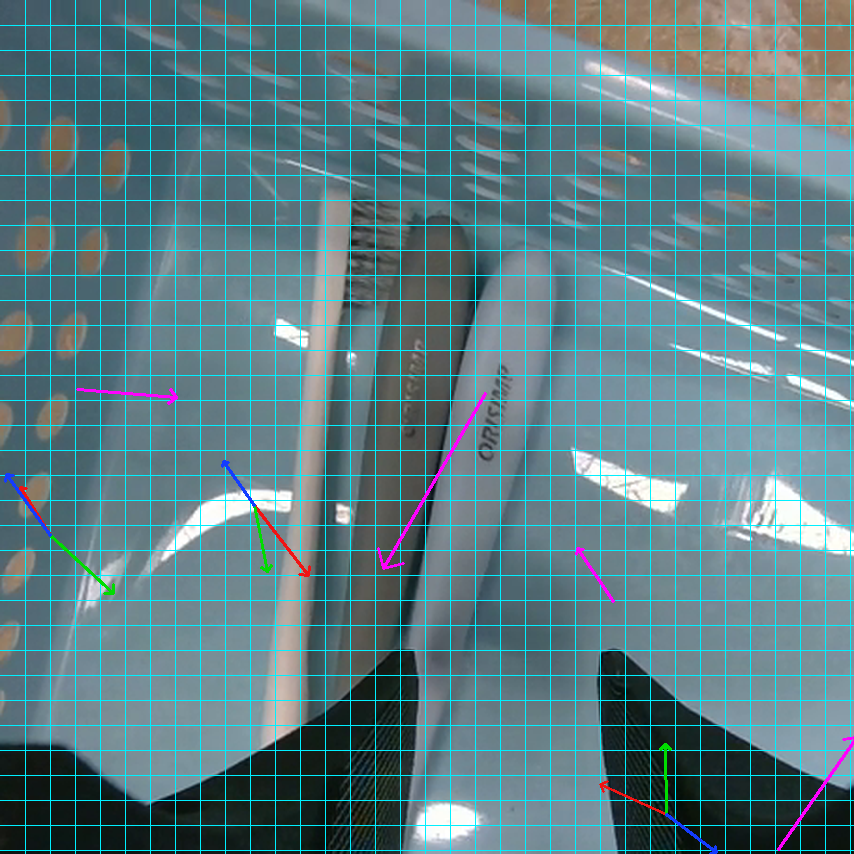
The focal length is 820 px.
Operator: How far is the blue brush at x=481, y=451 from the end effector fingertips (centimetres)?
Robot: approx. 4.0 cm
